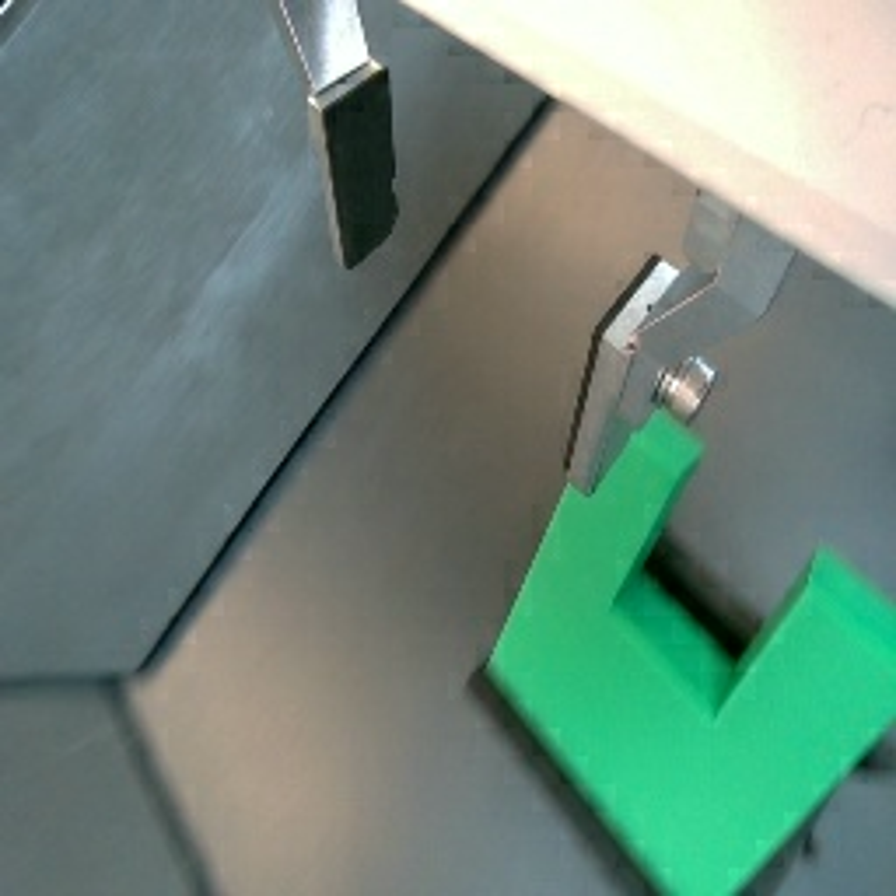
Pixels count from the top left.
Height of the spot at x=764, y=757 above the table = 0.068 m.
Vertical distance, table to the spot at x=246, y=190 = 0.069 m.
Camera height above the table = 0.266 m.
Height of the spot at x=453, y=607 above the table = 0.000 m.
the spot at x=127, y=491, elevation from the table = 0.045 m.
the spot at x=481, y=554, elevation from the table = 0.000 m.
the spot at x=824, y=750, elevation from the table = 0.077 m.
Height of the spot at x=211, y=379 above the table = 0.043 m.
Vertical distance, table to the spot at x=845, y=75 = 0.219 m.
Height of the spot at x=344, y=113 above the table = 0.171 m.
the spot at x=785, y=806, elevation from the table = 0.064 m.
